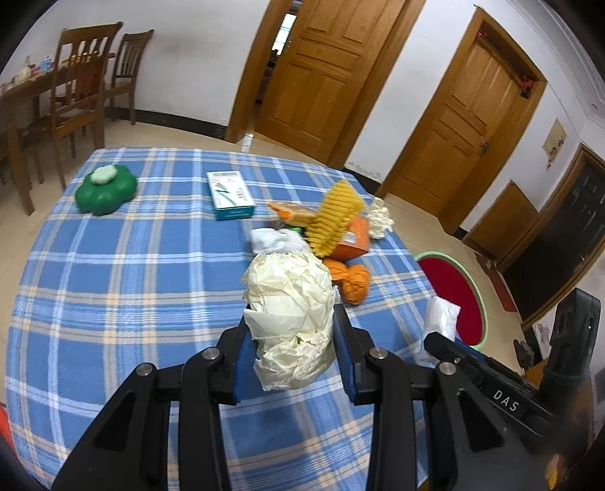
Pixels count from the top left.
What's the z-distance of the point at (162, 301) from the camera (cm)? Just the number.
18.2
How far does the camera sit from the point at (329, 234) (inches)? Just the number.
9.6
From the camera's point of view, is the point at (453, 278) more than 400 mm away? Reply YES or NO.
YES
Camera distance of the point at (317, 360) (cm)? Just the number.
9.6
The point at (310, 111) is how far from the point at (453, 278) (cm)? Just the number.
180.3
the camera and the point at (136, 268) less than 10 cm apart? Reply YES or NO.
NO
